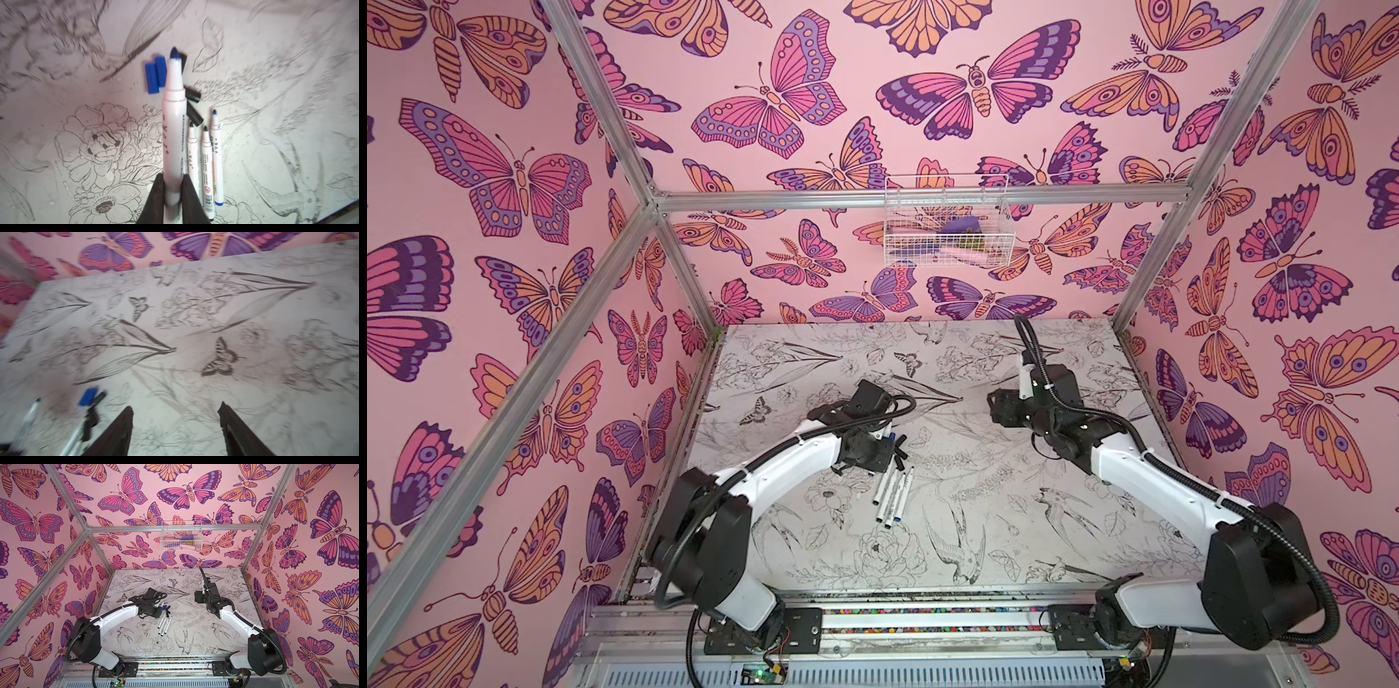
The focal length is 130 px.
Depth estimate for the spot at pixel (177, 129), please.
0.066 m.
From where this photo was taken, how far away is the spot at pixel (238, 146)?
0.184 m.
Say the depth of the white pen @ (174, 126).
0.065 m.
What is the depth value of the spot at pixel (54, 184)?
0.162 m.
